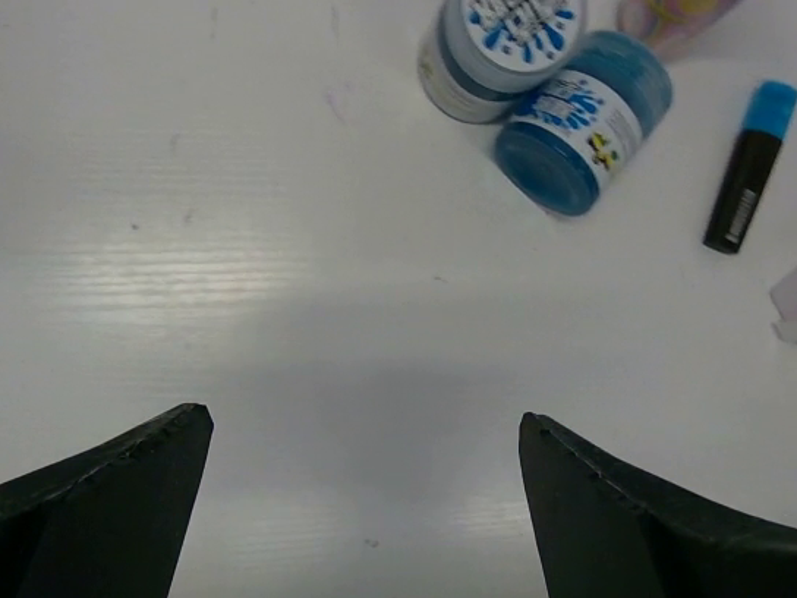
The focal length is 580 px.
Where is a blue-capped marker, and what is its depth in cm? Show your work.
Location: (772, 106)
Endpoints: (719, 251), (781, 83)
Size in pixels = sqrt((781 - 719)^2 + (251 - 83)^2) = 179 px
Real size: about 10.8 cm
Depth = focal length * real size / size in pixels = 580 * 10.8 / 179 = 35.0 cm
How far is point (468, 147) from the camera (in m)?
0.329
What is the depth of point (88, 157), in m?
0.292
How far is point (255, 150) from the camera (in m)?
0.307
